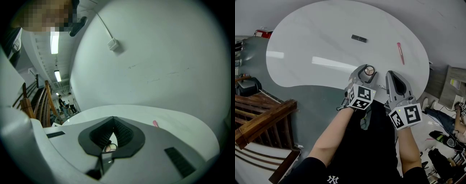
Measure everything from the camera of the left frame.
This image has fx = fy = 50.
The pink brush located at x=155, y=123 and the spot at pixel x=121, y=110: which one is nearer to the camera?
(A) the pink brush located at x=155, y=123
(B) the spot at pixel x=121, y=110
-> (A) the pink brush located at x=155, y=123
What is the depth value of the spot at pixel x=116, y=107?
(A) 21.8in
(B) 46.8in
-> (A) 21.8in
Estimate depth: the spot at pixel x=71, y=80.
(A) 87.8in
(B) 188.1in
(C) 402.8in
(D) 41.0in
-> (A) 87.8in
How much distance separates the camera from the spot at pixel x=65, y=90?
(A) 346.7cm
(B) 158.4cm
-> (A) 346.7cm
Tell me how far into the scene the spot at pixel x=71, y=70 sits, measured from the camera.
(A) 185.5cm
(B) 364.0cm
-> (A) 185.5cm
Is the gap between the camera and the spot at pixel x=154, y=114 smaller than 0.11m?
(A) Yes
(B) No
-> (B) No
